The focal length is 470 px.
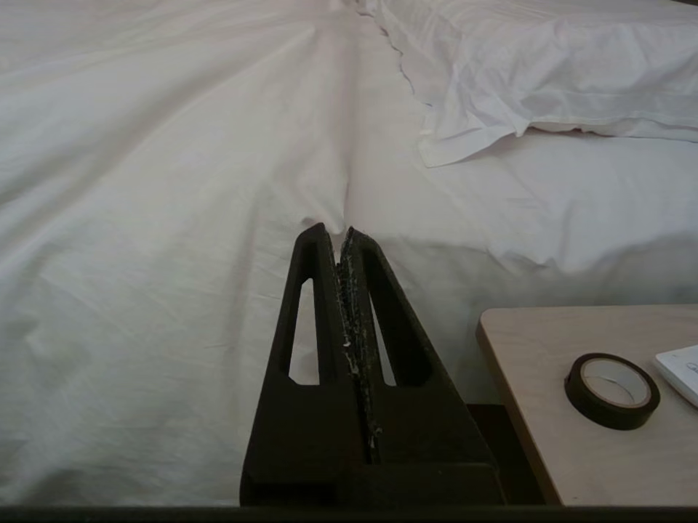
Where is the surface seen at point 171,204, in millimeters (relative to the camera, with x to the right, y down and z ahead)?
(-137, -44, 353)

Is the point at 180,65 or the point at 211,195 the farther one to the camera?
the point at 180,65

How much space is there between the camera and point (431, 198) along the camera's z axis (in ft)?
1.495

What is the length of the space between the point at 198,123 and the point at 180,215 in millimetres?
90

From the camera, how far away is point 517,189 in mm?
469

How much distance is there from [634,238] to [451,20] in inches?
14.93

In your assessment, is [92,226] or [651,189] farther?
[651,189]

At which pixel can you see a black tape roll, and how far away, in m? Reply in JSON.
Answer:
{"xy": [613, 391], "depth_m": 0.349}

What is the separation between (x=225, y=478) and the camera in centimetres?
36.7

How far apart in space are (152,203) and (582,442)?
349 mm

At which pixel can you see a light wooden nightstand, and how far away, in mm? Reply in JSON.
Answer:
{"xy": [623, 451], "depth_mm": 323}

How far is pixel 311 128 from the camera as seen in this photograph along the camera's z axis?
399 millimetres

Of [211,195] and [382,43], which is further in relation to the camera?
[382,43]

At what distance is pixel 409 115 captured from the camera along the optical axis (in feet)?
1.930

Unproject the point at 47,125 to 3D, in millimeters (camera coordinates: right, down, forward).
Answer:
(-241, -109, 354)

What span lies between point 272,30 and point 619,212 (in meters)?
0.385

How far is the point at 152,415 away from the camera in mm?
348

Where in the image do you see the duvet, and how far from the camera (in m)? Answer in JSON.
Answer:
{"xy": [55, 217], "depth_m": 0.343}

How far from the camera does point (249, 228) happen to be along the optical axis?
1.145 feet

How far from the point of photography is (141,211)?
0.350m
